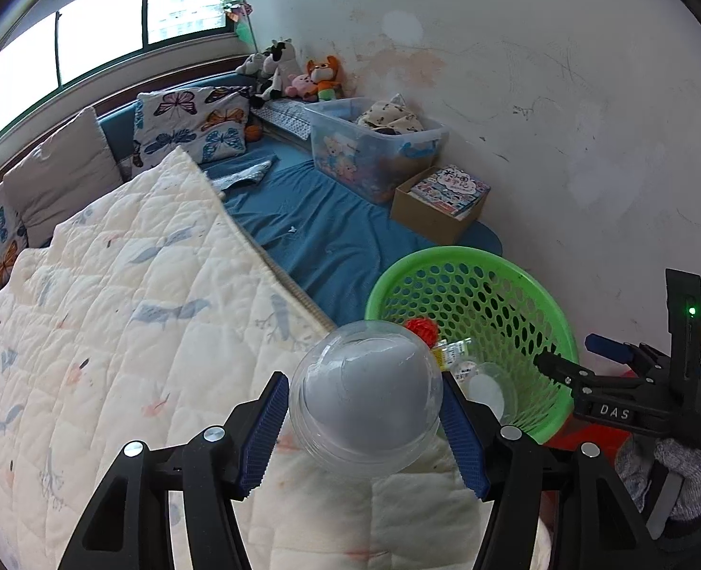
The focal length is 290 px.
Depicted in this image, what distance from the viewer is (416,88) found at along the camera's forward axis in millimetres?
858

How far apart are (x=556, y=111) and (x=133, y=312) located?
0.973 metres

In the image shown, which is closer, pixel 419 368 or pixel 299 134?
pixel 419 368

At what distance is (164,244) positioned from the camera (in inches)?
11.81

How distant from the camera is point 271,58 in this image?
110.4 centimetres

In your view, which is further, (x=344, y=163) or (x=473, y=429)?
(x=344, y=163)

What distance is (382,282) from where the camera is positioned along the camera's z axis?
32.3 cm

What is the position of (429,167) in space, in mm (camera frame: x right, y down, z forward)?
(261, -400, 906)

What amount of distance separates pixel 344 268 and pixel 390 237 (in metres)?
0.175

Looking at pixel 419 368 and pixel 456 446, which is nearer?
pixel 456 446

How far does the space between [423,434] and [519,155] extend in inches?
34.81

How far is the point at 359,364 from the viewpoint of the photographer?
124mm

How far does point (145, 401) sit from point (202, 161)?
121.6cm

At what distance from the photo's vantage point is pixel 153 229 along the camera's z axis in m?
0.317

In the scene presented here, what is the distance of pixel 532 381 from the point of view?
335 mm

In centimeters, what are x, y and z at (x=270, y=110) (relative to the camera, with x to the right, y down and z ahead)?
(-39.7, -86.0, 121.9)

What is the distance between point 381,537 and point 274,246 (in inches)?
28.23

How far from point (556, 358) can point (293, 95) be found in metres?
1.423

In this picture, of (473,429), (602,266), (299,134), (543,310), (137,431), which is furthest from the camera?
(299,134)

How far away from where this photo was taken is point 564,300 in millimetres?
776

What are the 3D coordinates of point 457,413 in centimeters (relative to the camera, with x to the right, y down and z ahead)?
(3.9, 4.6, 9.3)

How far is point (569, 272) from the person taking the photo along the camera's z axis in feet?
2.391

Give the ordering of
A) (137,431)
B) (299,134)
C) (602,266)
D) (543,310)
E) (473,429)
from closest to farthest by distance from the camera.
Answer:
(473,429) < (137,431) < (543,310) < (602,266) < (299,134)
